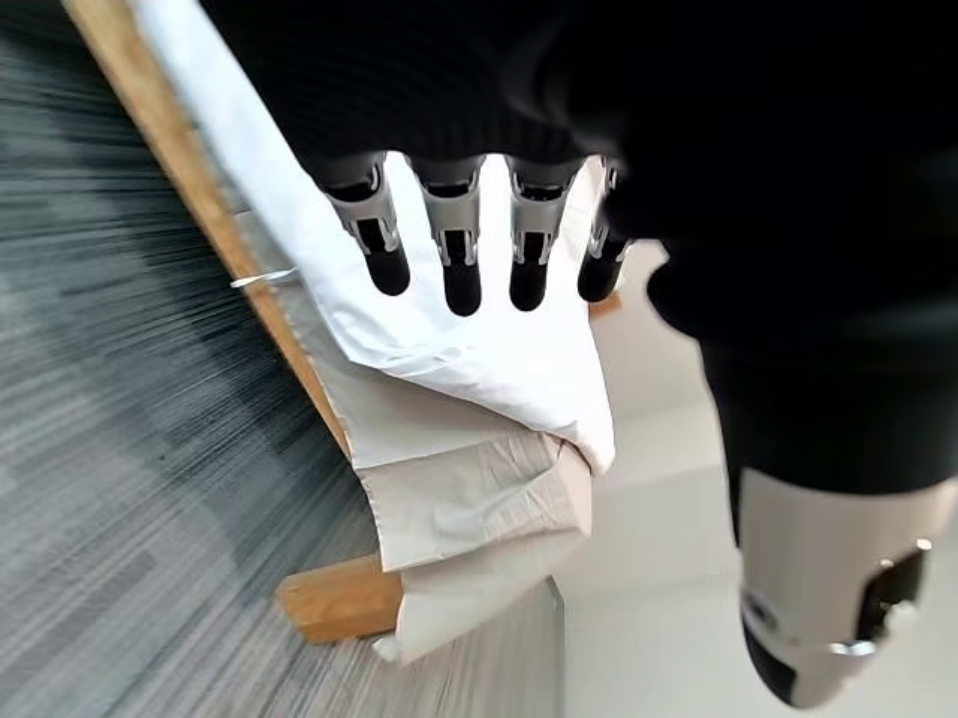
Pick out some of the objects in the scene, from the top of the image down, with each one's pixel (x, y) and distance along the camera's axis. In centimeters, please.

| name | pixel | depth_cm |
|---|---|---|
| white bed sheet | [476, 443] | 61.1 |
| wooden bed frame | [354, 597] | 75.3 |

